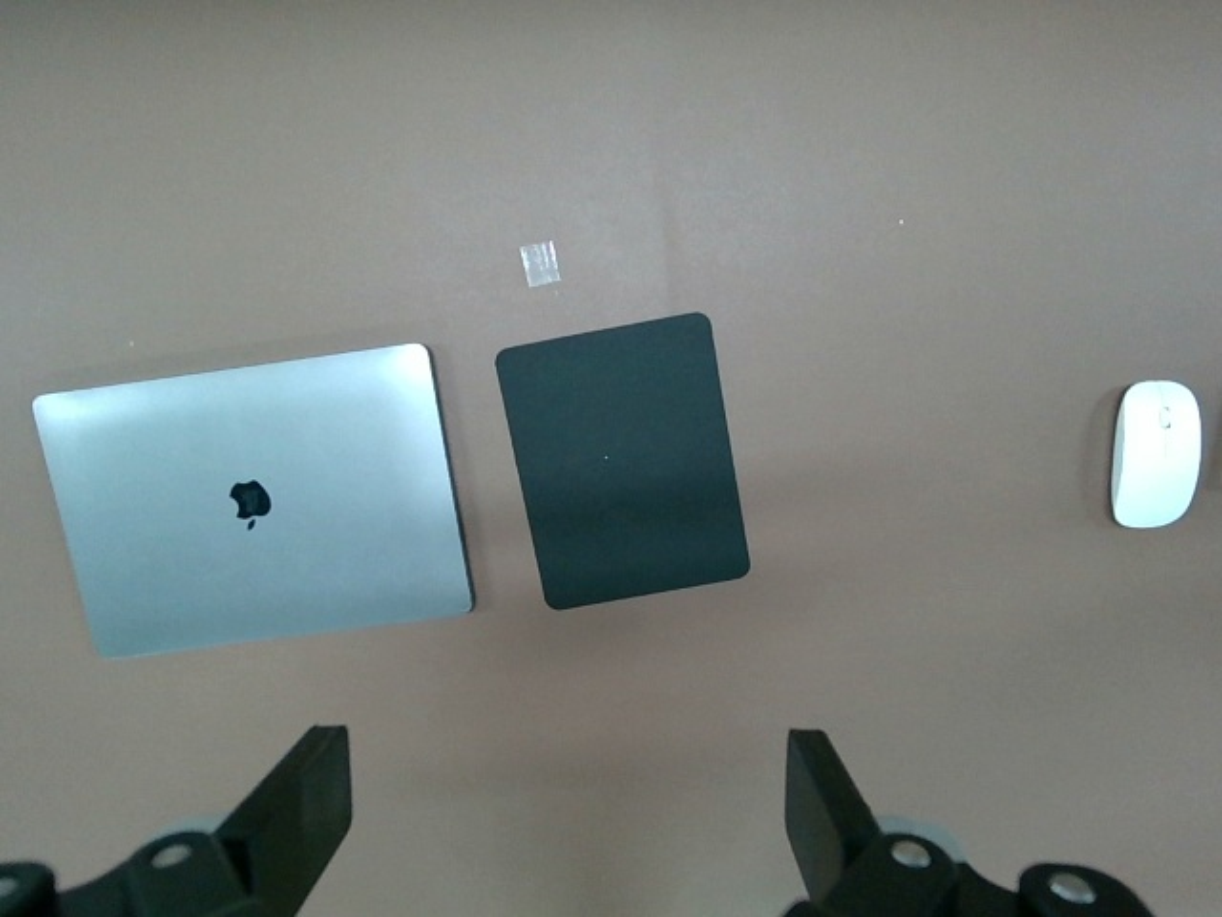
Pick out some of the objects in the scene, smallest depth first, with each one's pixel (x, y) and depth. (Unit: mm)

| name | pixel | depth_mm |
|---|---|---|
| clear tape piece | [541, 266] | 547 |
| white computer mouse | [1158, 440] | 556 |
| silver laptop | [310, 495] | 568 |
| black mouse pad | [621, 444] | 569 |

